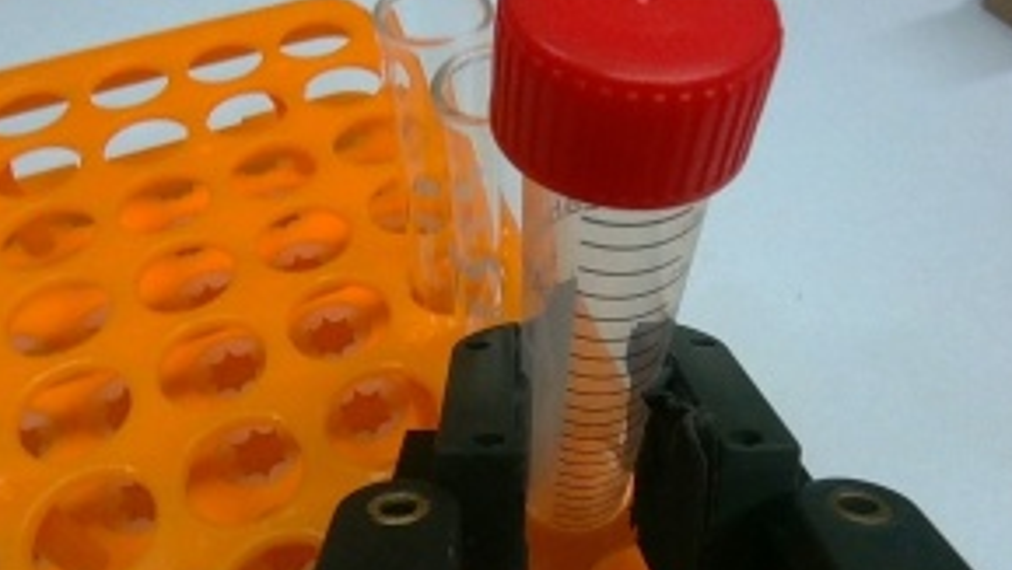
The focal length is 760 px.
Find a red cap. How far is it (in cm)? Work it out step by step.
Position in the image: (639, 22)
Opposite edges: (495, 76), (772, 76)
Size in the image = 772 - 495 = 277 px
True size ~ 1.7 cm
Depth = focal length * true size / size in the image = 760 * 1.7 / 277 = 4.7 cm
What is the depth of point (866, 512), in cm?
7.2
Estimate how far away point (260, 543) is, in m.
0.109
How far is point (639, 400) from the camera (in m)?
0.079
